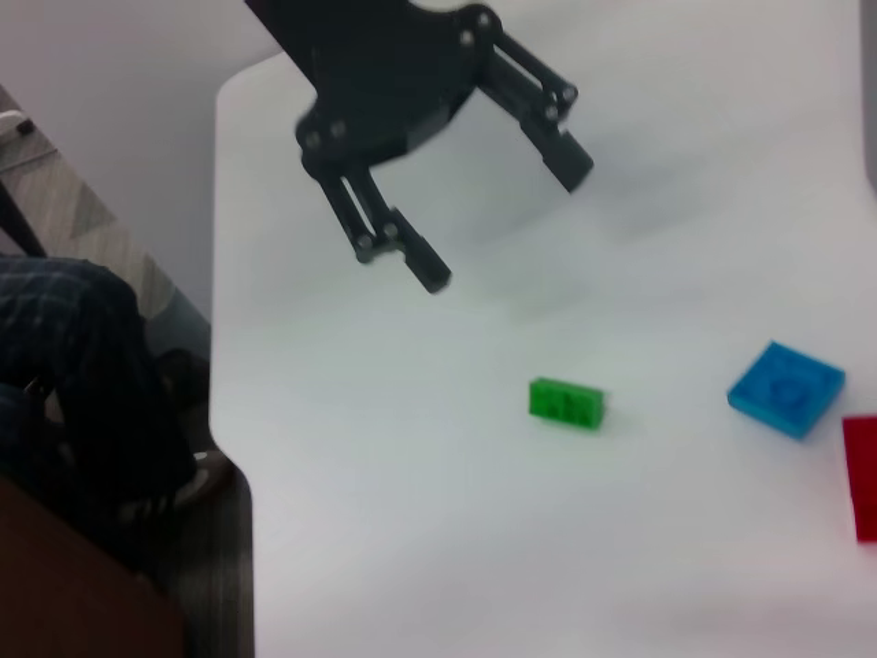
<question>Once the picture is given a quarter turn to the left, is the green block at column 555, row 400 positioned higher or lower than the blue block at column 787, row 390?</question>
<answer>lower</answer>
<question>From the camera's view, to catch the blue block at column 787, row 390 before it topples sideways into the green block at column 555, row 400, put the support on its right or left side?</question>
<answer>left</answer>
